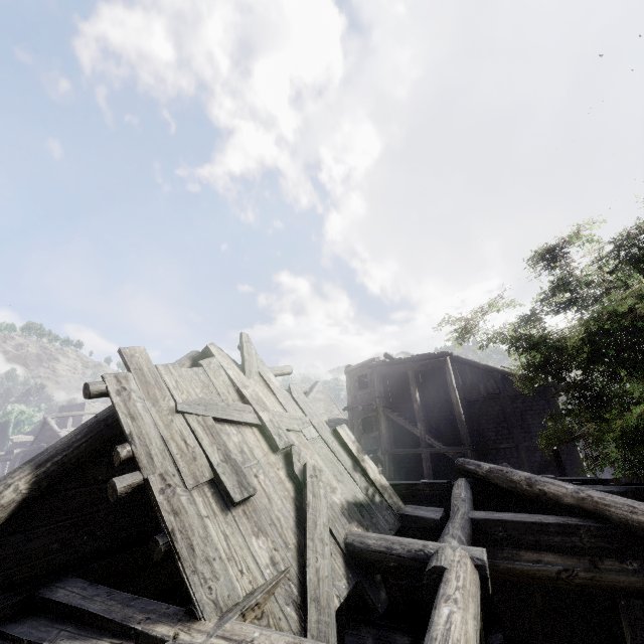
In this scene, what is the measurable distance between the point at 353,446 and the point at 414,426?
654 inches

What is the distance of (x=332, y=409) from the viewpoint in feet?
98.9

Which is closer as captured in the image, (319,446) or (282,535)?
(282,535)

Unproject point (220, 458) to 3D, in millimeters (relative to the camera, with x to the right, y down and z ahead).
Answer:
(-1372, 1849, 4367)

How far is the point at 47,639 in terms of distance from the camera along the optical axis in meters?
2.97

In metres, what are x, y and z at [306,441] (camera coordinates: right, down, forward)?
(-0.28, 2.14, 5.79)

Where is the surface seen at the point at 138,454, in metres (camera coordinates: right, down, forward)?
(-2.21, 1.59, 3.87)

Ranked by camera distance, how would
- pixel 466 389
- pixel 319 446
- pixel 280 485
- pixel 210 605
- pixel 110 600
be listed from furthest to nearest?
pixel 466 389, pixel 319 446, pixel 280 485, pixel 110 600, pixel 210 605

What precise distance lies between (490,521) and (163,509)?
4.89 meters

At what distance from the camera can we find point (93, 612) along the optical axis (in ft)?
10.4

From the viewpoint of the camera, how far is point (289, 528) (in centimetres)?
425

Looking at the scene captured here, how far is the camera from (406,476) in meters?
20.8

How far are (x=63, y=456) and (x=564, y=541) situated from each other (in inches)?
277

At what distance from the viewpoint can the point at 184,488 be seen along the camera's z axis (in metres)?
3.83

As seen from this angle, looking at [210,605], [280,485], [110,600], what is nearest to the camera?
[210,605]

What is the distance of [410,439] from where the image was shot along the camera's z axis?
21438 millimetres

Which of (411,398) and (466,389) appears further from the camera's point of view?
(411,398)

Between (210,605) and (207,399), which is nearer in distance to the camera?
(210,605)

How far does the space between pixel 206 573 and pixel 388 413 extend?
18340 mm

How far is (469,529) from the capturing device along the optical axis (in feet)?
16.1

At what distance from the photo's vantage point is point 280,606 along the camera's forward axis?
11.4ft

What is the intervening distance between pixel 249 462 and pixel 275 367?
106 inches

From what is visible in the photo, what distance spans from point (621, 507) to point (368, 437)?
16817 mm
